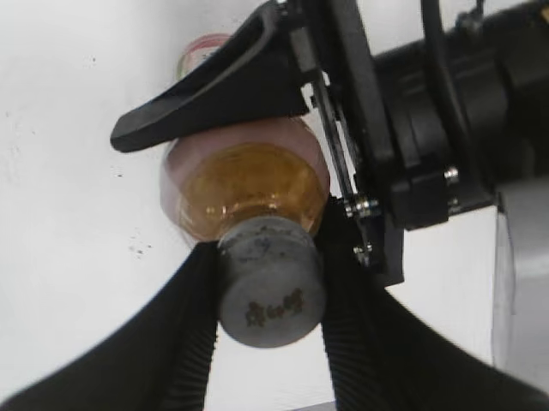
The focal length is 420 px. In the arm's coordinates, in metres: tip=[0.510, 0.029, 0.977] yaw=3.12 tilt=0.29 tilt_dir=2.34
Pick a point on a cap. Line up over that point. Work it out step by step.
Cap: pixel (273, 295)
Going straight down, the gripper lands at: (272, 277)
Error right in the image ≈ -0.003 m
Error up in the image ≈ 0.011 m (measured parallel to the ground, though from here the point appears below the landing spot)
Image right, in the arm's axes = (cos(yaw), sin(yaw)) = (cos(3.12), sin(3.12)) = (-1.000, 0.022)
Image up, in the arm's axes = (-sin(yaw), cos(yaw)) = (-0.022, -1.000)
Move = error right × image right + error up × image up = -0.003 × (-1.000, 0.022) + 0.011 × (-0.022, -1.000) = (0.003, -0.011) m
New position = tip + move = (0.510, 0.029) + (0.003, -0.011) = (0.513, 0.018) m
Distance to move = √(0.003² + (-0.011)²) = 0.011 m
Lined up before moving (within 0.02 m)? 0.011 < 0.02, so yes
